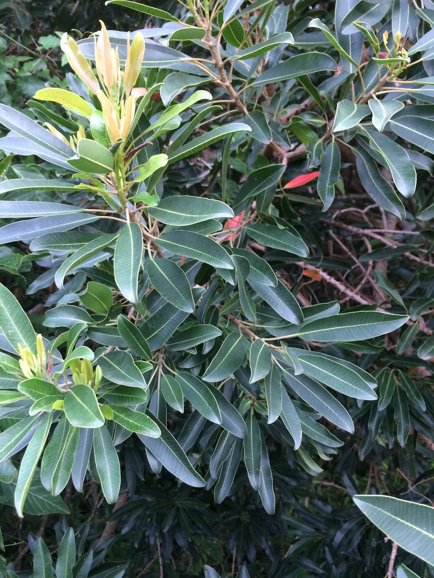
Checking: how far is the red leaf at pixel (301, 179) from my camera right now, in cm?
76.2 cm.
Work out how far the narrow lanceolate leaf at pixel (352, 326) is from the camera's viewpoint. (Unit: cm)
61.7 cm, roughly.
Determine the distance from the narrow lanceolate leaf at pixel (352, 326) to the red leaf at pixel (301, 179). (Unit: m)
It comes to 0.236 m.
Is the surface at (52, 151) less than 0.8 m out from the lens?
Yes
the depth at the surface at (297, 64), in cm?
Roughly 65.2 cm from the viewpoint.
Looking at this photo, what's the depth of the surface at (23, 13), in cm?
It's 112.9 cm away.
